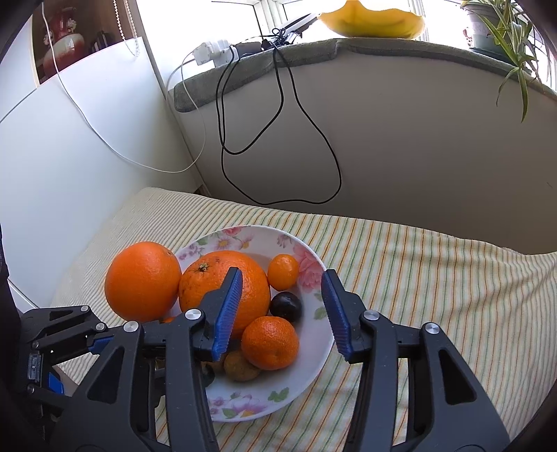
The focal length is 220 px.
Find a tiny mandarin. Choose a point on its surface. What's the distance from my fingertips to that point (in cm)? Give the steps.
Where the fingertips would meet: pixel (281, 279), depth ≈ 12.9 cm
Tiny mandarin: pixel (283, 270), depth ≈ 16.0 cm
Forward = object depth - fingertip depth = 16.0 - 12.9 = 3.1 cm
Right of the fingertips ≈ 0.2 cm
Down from the fingertips ≈ 0.1 cm
Total distance = sqrt(forward^2 + right^2 + down^2) = sqrt(3.1^2 + 0.2^2 + 0.1^2) = 3.1 cm
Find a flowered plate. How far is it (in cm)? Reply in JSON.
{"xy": [233, 402], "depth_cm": 10.3}
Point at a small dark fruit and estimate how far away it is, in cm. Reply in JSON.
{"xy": [285, 303], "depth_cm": 14.3}
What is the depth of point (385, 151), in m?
0.328
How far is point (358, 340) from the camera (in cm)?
6.6
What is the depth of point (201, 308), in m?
0.080
